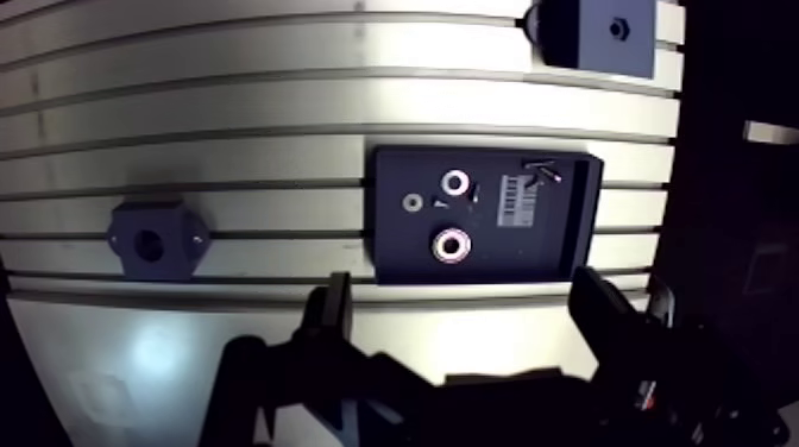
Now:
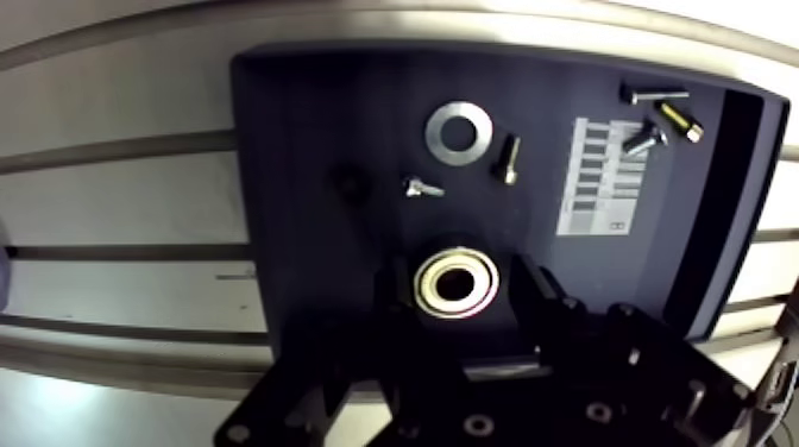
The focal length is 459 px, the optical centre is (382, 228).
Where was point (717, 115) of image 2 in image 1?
[572, 170]
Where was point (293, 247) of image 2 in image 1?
[385, 229]
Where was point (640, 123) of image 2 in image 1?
[532, 175]
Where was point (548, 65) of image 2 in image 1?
[490, 155]
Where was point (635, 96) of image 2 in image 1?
[528, 165]
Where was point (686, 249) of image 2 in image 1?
[565, 234]
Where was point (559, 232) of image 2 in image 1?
[498, 224]
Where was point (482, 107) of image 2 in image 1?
[464, 172]
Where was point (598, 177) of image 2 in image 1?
[514, 200]
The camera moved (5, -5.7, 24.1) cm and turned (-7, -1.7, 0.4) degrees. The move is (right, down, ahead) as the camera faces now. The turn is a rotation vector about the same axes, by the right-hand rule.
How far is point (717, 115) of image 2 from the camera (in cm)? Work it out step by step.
In image 1: (572, 170)
Lens distortion: too large to triangulate
Depth by eye ≈ 15.2 cm
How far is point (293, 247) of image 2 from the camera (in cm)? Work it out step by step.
In image 1: (385, 229)
Lens distortion: small
Without the rotation = (385, 229) rotated by (7, 1.7, -0.4) degrees = (399, 173)
Disparity in x = 399 − 293 = 106 px
Pixels from centre = 399 − 382 = 17 px
Depth = (focal length × move right − pixels from centre × move ahead) ÷ disparity = (459 × 5 − 17 × 24.1) ÷ 106 = (2295 − 409.7) ÷ 106 = 1885.3 ÷ 106 = 17.8 cm
